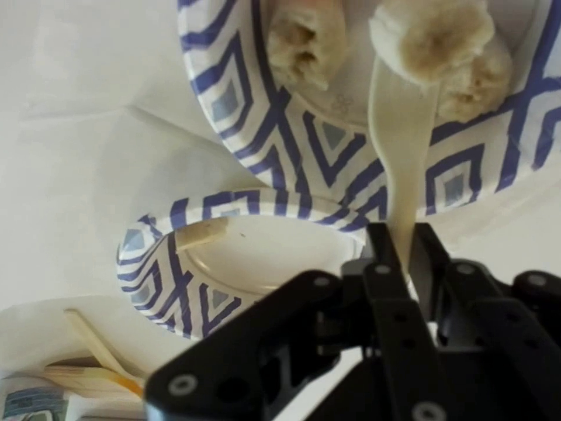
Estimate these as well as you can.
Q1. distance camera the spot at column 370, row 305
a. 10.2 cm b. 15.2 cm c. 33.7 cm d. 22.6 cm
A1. a

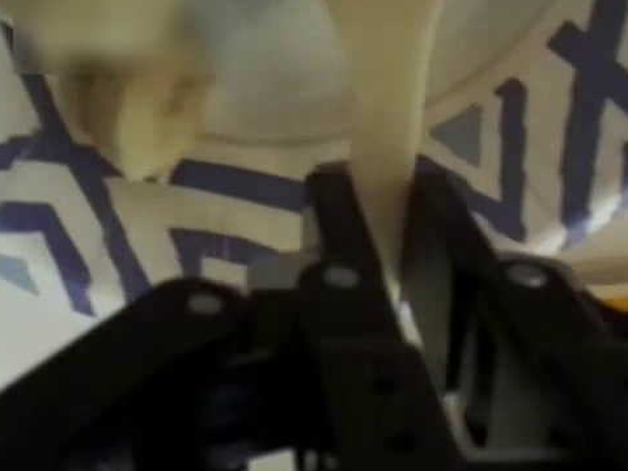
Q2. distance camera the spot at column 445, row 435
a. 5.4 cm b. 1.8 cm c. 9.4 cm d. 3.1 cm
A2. c

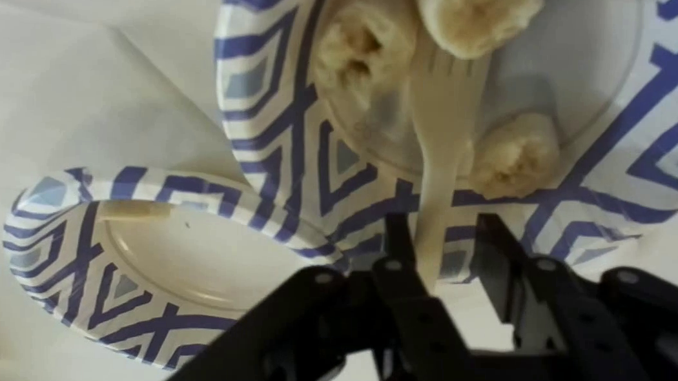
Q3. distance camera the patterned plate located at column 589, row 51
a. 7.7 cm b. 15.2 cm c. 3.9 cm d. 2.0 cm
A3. b

